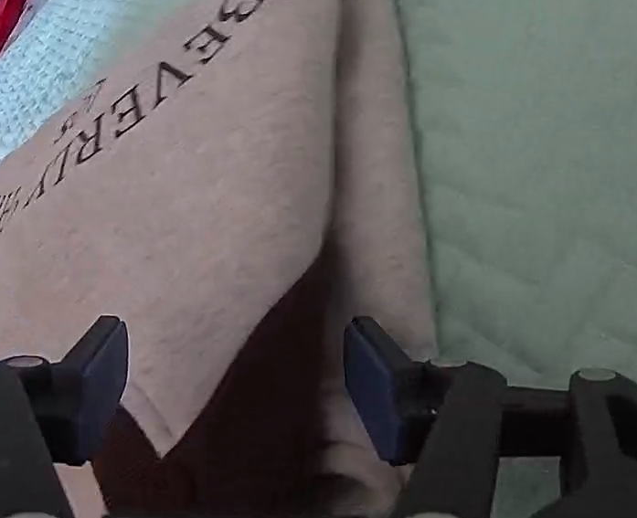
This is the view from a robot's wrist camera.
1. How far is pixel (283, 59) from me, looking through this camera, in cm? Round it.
~19 cm
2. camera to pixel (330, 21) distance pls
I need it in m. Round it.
~0.20 m
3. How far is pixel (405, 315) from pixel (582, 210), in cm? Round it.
~5 cm
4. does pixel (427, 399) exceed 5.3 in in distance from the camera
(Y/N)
N
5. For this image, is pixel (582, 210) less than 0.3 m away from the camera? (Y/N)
Y
